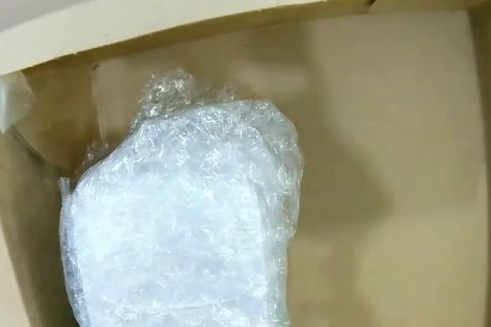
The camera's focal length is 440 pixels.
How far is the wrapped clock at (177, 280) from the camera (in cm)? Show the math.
Actual span ≈ 5.6 cm
Opposite edges: (66, 271), (285, 290)
Apparent span = sqrt((285 - 66)^2 + (290 - 271)^2) = 220 px
Depth = focal length * actual span / apparent span = 440 * 5.6 / 220 = 11.2 cm
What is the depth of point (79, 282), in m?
0.11
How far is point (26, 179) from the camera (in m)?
0.13
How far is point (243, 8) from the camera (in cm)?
9.3
